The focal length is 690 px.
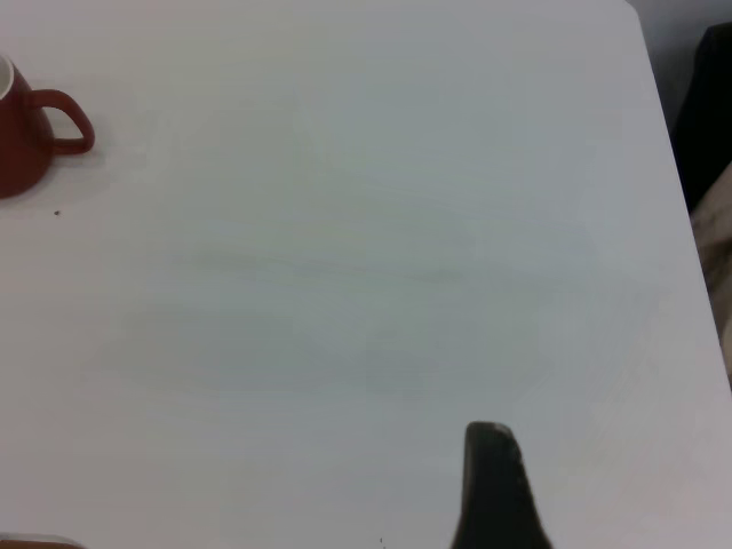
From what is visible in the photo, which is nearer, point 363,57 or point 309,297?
point 309,297

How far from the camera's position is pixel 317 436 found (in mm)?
438

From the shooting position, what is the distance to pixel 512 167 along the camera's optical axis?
0.56 m

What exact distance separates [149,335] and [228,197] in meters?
0.12

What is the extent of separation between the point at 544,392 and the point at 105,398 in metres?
0.28

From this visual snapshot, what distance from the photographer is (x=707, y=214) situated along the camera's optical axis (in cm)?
65.3

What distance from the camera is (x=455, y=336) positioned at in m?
0.48

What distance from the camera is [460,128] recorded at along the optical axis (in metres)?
0.58

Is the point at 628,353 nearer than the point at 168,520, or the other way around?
the point at 168,520

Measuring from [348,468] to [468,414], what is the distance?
8.6 cm

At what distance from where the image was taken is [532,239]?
0.53m

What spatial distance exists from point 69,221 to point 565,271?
1.191ft

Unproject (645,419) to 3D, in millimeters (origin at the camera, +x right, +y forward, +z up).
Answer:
(187, 459, -91)

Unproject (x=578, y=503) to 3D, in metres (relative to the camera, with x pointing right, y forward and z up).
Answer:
(0.133, 0.428, -0.137)

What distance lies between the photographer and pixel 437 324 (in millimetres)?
484

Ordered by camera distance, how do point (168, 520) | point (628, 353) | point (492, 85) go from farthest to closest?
point (492, 85) → point (628, 353) → point (168, 520)

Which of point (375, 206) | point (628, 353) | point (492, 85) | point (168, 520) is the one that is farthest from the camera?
point (492, 85)

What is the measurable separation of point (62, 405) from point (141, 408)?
0.05 m

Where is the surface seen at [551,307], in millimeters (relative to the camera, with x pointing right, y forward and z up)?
(137, 497, -19)

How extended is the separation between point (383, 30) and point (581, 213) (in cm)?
24.7

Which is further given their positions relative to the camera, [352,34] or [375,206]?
[352,34]

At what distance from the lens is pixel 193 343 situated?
0.47 m

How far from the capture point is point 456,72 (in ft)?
2.00
